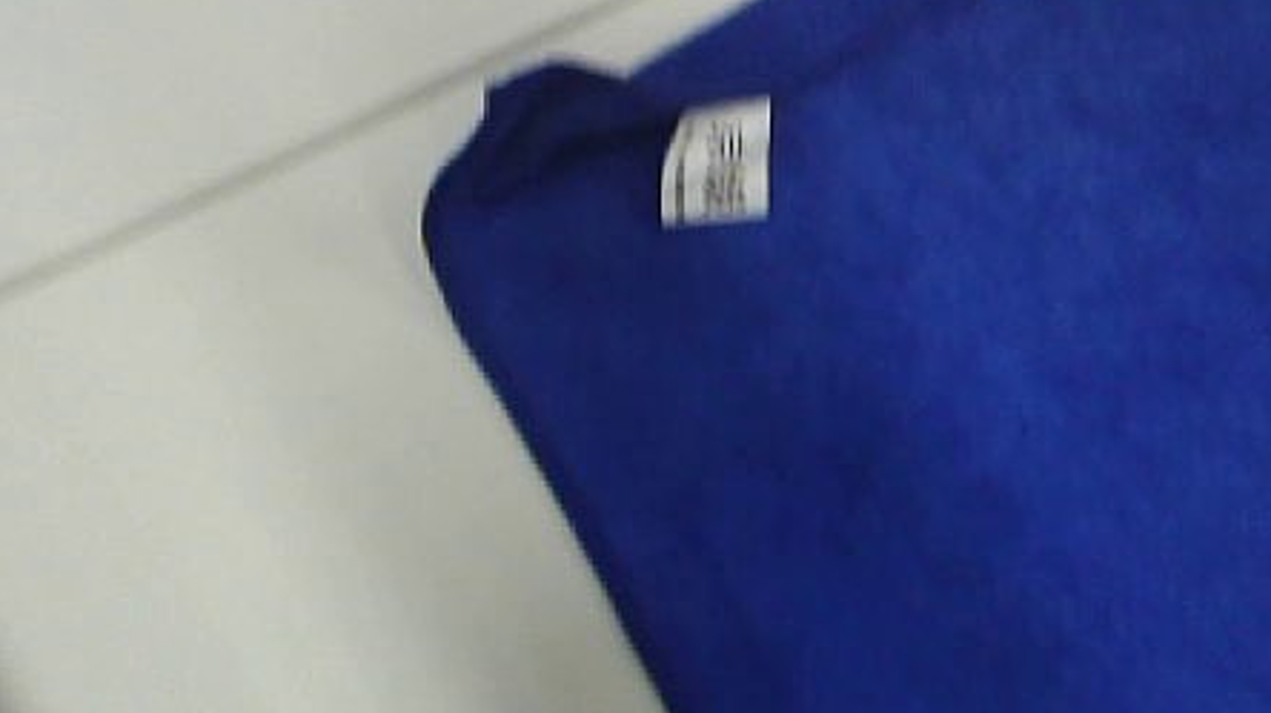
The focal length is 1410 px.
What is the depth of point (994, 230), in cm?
33.8
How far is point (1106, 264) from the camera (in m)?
0.336
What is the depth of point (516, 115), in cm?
33.5
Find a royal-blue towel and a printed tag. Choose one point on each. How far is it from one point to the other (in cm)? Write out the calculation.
Royal-blue towel: at (1114, 450), depth ≈ 33.0 cm
Printed tag: at (714, 184), depth ≈ 33.8 cm
Offset across the image ≈ 11.3 cm
Depth offset = 33.8 - 33.0 = 0.8 cm
Total distance = sqrt(offset across the image^2 + depth offset^2) = sqrt(11.3^2 + 0.8^2) = 11.3 cm
